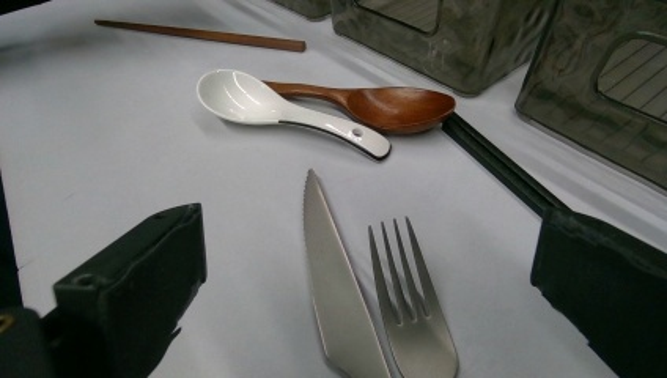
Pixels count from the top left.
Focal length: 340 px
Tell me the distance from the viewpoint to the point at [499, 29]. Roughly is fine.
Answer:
193 millimeters
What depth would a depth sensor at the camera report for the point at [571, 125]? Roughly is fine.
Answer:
181 millimeters
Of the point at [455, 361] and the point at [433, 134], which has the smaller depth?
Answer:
The point at [455, 361]
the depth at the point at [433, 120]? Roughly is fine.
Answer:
192 millimeters
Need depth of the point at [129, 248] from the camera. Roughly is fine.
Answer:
66 millimeters
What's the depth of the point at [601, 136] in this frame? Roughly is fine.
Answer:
171 millimeters
